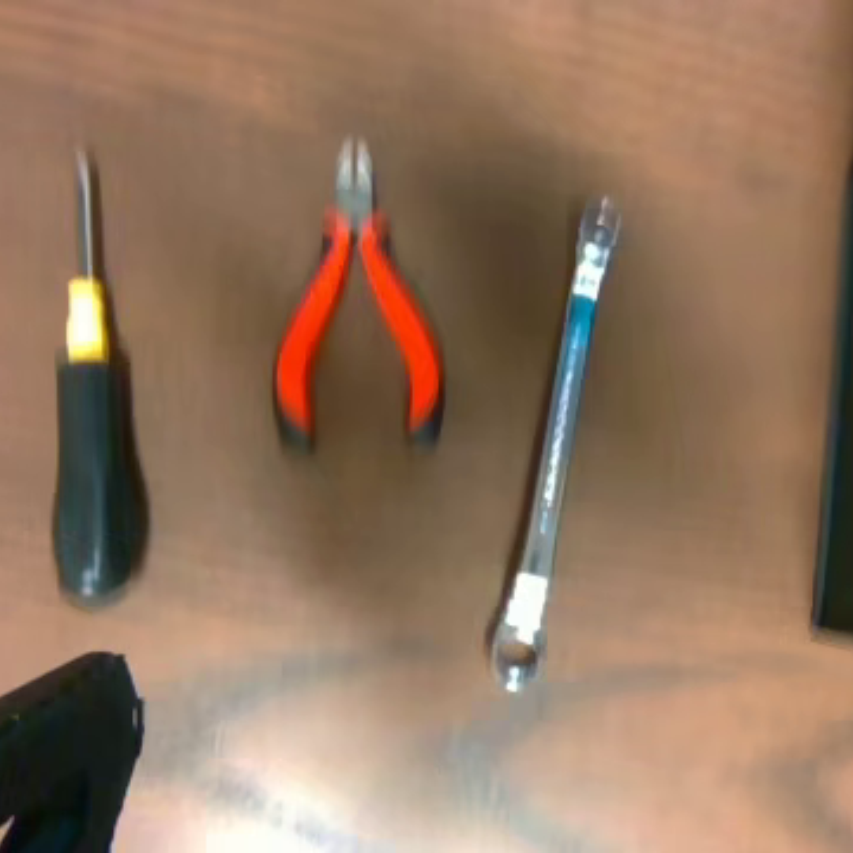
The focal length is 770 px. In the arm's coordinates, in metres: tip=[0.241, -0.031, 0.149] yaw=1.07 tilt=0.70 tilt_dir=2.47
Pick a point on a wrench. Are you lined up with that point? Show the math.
Wrench: pixel (517, 640)
Where the gripper would land if lowered vertically: (437, 643)
Error right in the image ~ 0.025 m
Error up in the image ~ 0.001 m
Image right, in the arm's axes = (cos(yaw), sin(yaw)) = (cos(1.07), sin(1.07)) = (0.480, 0.877)
Image up, in the arm's axes = (-sin(yaw), cos(yaw)) = (-0.877, 0.480)
Move = error right * image right + error up * image up = 0.025 * (0.480, 0.877) + 0.001 * (-0.877, 0.480) = (0.011, 0.022) m
Target = tip + move = (0.241, -0.031) + (0.011, 0.022) = (0.252, -0.009) m
Length of the move = sqrt(0.011**2 + 0.022**2) = 0.025 m
Lined up (within 0.02 m)? 0.025 >= 0.02, so no
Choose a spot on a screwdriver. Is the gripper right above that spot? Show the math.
Screwdriver: pixel (100, 494)
Where the gripper would land if lowered vertically: (437, 643)
Error right in the image ~ -0.102 m
Error up in the image ~ 0.042 m
Image right, in the arm's axes = (cos(yaw), sin(yaw)) = (cos(1.07), sin(1.07)) = (0.480, 0.877)
Image up, in the arm's axes = (-sin(yaw), cos(yaw)) = (-0.877, 0.480)
Move = error right * image right + error up * image up = -0.102 * (0.480, 0.877) + 0.042 * (-0.877, 0.480) = (-0.086, -0.069) m
Target = tip + move = (0.241, -0.031) + (-0.086, -0.069) = (0.155, -0.100) m
Length of the move = sqrt((-0.086)**2 + (-0.069)**2) = 0.110 m
Lined up (within 0.02 m)? 0.110 >= 0.02, so no
